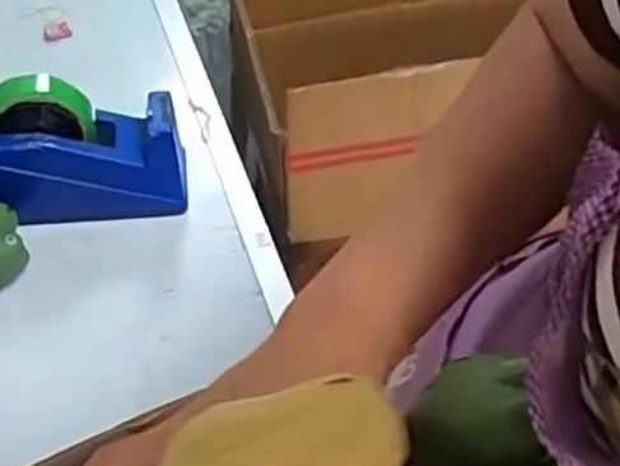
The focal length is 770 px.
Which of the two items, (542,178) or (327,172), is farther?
(327,172)

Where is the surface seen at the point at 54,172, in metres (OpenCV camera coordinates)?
(-0.221, -0.054, 0.656)

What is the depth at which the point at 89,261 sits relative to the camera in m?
0.666

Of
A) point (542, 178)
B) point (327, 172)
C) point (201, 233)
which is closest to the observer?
point (542, 178)

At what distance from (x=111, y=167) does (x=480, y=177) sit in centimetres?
39.5

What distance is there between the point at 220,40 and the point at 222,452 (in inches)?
73.31

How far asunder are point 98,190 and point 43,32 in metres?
0.281

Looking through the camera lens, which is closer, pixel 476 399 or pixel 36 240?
pixel 476 399

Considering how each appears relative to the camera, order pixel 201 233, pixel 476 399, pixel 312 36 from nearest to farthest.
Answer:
pixel 476 399 < pixel 201 233 < pixel 312 36

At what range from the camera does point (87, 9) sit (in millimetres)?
902

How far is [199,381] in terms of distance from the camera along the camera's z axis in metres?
0.647

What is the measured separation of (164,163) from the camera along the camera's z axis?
26.52 inches

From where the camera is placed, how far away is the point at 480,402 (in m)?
0.305

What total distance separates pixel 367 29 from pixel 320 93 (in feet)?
1.300

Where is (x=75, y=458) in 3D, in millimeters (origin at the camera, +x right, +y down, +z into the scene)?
(-98, 94, 307)

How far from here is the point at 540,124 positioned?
0.355 metres

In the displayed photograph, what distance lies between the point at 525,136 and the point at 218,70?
5.500 ft

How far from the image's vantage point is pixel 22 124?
0.628 m

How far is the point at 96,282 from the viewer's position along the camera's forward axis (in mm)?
652

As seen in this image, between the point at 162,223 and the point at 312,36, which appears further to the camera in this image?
the point at 312,36

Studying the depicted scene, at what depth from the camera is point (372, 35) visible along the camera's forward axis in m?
1.196

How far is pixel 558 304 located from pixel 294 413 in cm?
13.0

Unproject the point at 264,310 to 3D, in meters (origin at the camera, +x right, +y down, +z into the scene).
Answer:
(-0.040, 0.066, 0.669)
